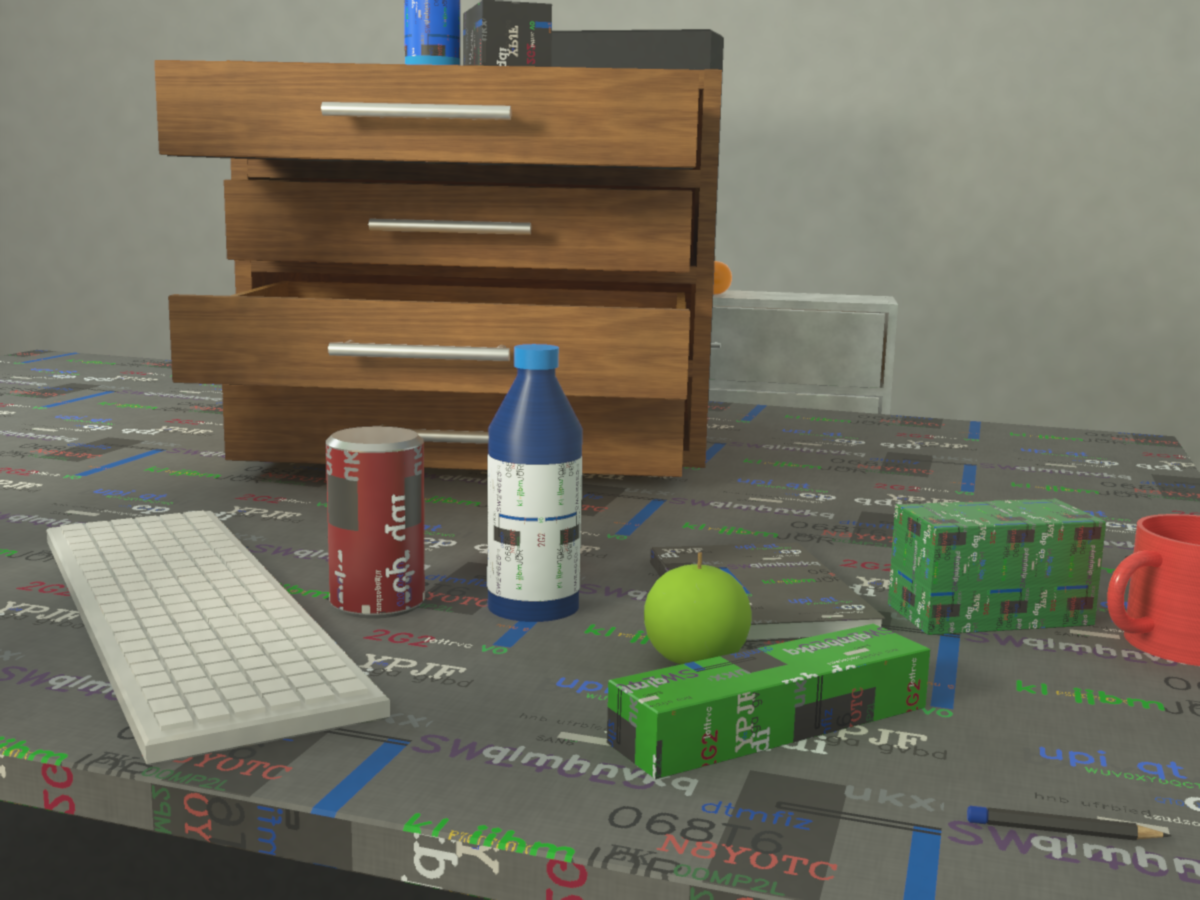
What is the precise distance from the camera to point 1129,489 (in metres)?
1.281

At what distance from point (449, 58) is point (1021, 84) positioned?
2362 millimetres

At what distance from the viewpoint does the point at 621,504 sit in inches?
46.32

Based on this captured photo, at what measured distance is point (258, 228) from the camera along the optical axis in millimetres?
1209

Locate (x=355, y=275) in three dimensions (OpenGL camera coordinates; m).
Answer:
(-0.312, 0.223, -1.615)

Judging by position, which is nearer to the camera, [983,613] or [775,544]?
[983,613]

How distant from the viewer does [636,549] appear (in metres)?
1.037

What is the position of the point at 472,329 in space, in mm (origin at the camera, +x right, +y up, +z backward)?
(-108, 102, -1069)

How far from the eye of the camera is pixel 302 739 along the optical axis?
0.680m

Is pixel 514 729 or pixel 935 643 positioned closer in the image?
pixel 514 729

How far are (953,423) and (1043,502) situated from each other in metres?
0.709

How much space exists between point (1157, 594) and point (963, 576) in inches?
4.80

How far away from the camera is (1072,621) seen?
878 millimetres

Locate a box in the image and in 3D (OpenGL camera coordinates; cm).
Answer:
(764, 698), at (8.7, -13.2, -67.1)

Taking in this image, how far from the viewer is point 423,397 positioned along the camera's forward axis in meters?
1.207

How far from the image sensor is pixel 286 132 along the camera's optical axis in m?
1.039

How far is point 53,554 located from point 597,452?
1.594 feet

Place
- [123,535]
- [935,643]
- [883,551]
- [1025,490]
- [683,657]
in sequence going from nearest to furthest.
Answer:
[683,657]
[935,643]
[123,535]
[883,551]
[1025,490]
